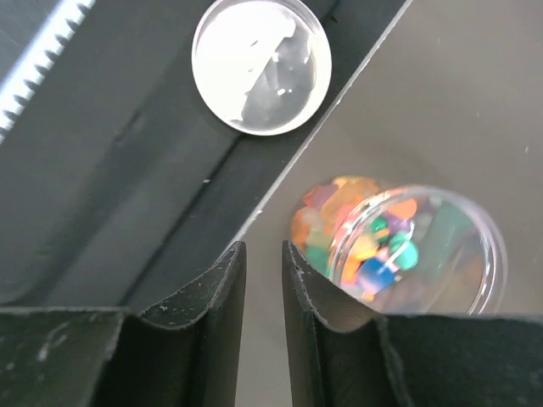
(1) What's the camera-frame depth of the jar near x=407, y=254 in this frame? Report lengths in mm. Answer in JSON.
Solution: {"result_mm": 225}
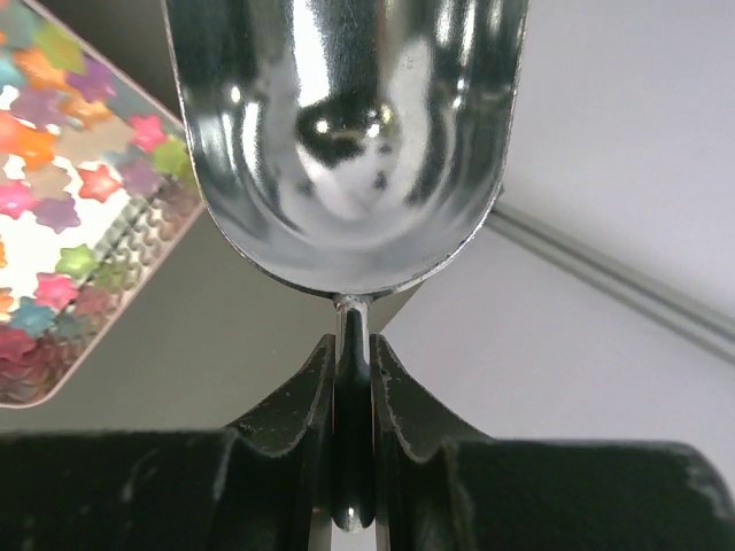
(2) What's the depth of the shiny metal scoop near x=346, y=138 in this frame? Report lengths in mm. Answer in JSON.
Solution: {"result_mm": 109}
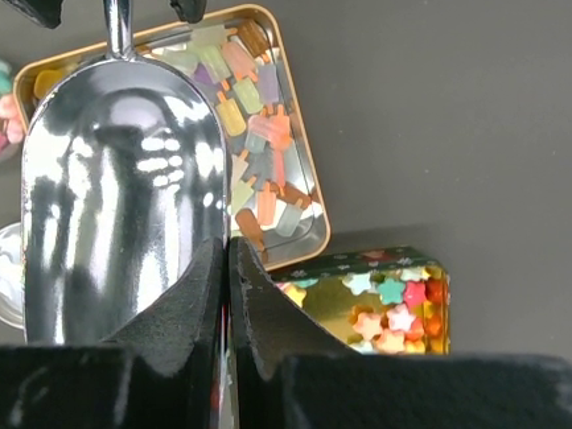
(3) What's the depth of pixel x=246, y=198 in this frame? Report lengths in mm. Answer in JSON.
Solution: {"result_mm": 411}
